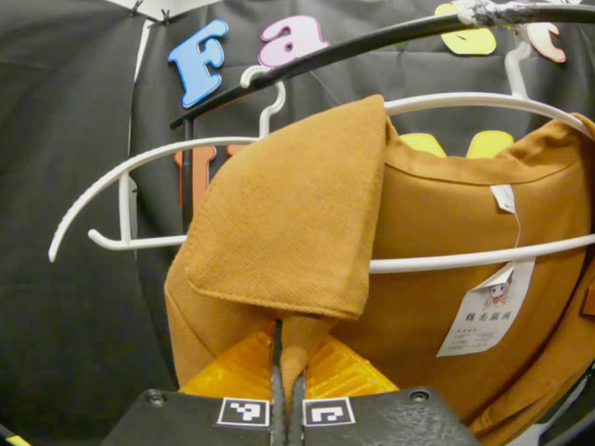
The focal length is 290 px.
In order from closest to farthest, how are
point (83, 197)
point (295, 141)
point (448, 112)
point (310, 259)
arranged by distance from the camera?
point (310, 259)
point (295, 141)
point (83, 197)
point (448, 112)

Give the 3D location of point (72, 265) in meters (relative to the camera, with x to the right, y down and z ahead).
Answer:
(-0.649, 0.158, 0.638)

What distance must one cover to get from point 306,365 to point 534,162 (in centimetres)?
18.9

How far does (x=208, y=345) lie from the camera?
127 millimetres

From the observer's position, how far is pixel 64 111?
22.97 inches

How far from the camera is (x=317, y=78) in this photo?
2.199 feet

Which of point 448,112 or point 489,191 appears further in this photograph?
point 448,112

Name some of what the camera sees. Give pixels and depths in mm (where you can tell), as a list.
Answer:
- black rail [397, 32]: 147 mm
- white hanger [488, 256]
- brown collared garment [434, 228]: 134 mm

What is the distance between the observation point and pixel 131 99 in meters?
0.772

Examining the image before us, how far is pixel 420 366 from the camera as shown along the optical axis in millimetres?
156

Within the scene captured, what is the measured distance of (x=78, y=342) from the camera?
60.6 centimetres

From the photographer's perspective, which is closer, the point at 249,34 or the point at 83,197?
the point at 83,197

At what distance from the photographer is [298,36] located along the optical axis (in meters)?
0.666

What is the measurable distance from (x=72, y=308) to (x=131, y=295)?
8.74 inches

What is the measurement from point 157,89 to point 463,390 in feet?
3.556

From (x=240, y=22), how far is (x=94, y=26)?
549 mm

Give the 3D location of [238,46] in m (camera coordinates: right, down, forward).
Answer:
(-0.183, -0.607, 0.711)

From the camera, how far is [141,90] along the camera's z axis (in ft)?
2.577
